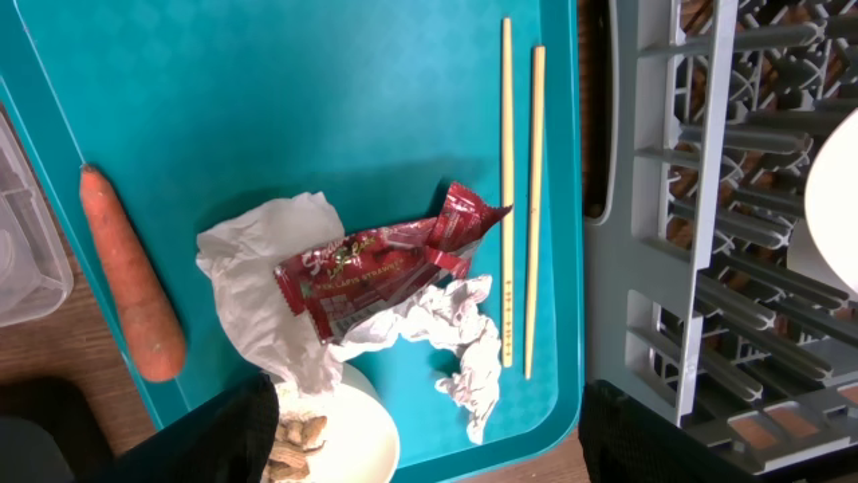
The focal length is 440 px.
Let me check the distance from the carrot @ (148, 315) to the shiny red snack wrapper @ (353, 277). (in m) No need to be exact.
0.12m
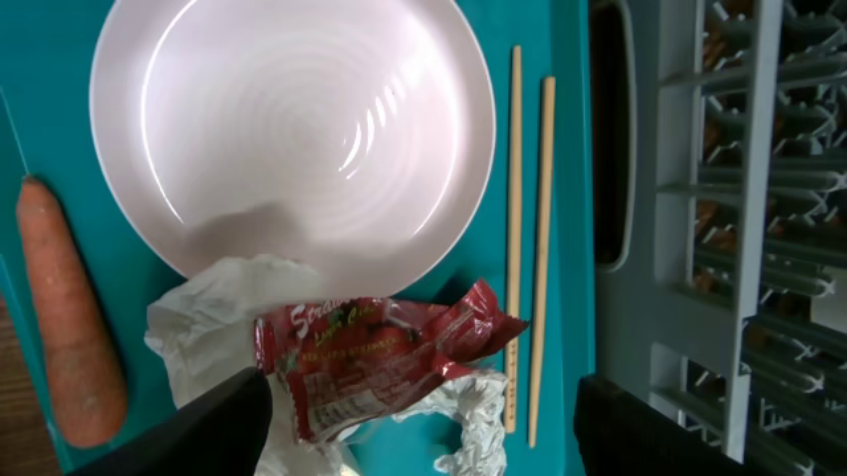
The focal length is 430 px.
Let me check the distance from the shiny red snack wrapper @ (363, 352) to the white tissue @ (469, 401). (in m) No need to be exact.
0.06m
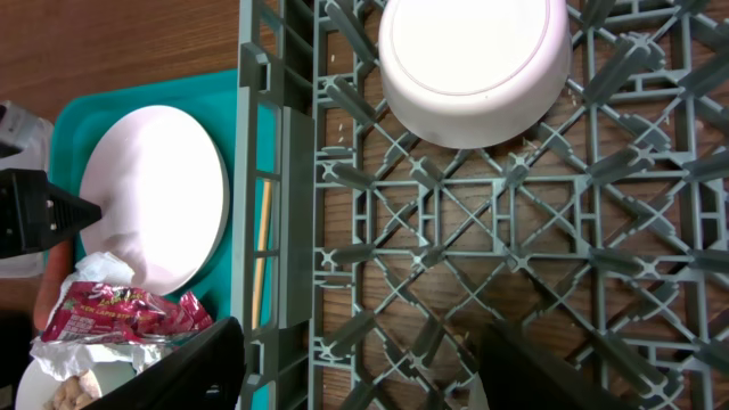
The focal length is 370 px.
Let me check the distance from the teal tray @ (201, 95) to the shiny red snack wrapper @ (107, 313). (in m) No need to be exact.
0.22m
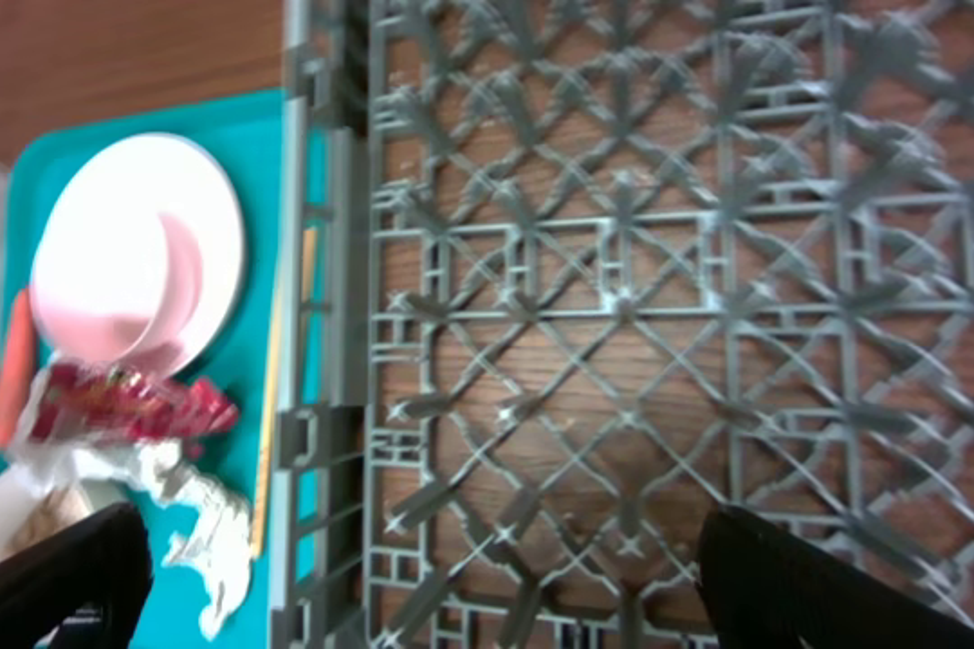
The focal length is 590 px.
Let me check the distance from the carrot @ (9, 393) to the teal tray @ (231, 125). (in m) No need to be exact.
0.27m
